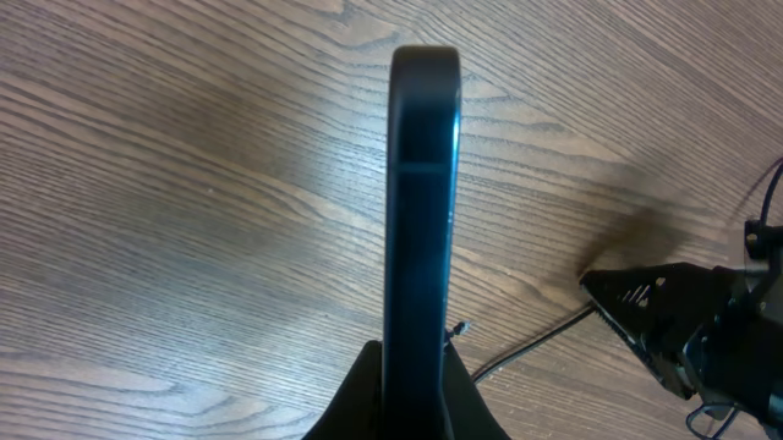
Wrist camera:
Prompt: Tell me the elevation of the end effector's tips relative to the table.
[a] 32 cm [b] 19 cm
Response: b

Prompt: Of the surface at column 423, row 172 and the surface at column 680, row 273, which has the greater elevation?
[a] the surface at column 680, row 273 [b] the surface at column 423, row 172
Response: b

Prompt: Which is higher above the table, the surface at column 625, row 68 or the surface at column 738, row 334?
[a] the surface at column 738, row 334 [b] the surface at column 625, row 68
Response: a

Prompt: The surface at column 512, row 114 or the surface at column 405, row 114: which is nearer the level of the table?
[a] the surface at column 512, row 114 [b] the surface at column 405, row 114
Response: a

